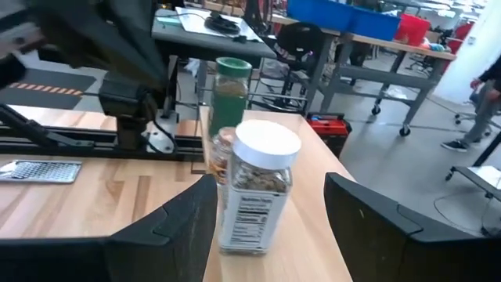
Q: Reading the objects left to right like words in a sentence, does the smooth white lid come after or before the metal grater?
A) after B) before
A: A
Q: One statement says the metal grater is right of the image centre; another says it is left. Which should be rejected, the first or the second?
A) the first B) the second
A: A
Q: Starting at the camera, which would the arm touch after the shorter straight move, the metal grater or the smooth white lid?
A) the metal grater B) the smooth white lid
A: B
Q: If something moved straight from the lens to each object at the same pace, which trip, to the green-lidded jar or the smooth white lid, would be quicker?
A) the smooth white lid B) the green-lidded jar
A: A
